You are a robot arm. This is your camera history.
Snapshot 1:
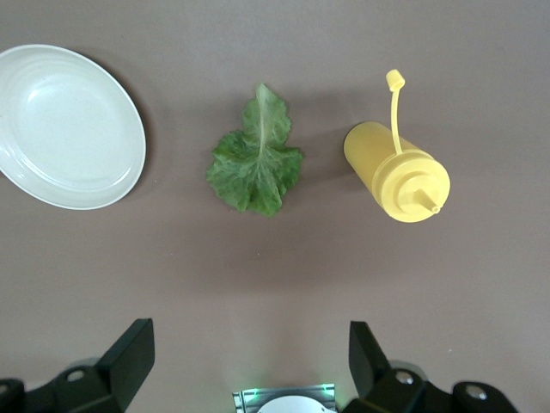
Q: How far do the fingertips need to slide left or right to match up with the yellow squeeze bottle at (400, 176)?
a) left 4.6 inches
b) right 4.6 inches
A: b
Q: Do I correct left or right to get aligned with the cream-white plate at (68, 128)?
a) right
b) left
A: b
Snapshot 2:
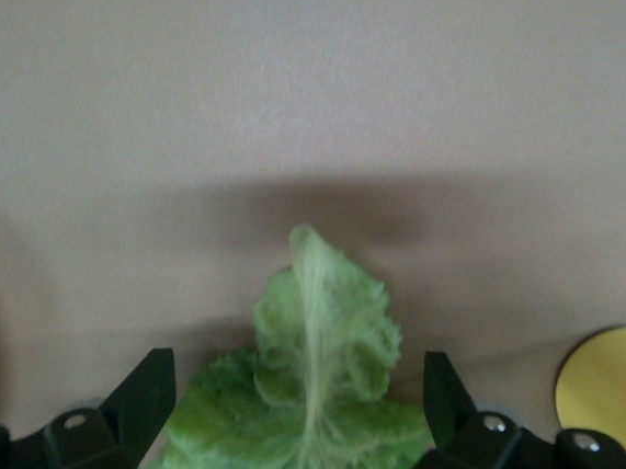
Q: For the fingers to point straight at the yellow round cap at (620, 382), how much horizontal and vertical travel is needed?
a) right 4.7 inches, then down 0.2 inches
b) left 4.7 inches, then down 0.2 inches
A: a
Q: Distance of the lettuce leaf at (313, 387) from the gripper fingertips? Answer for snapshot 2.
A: 0.5 inches
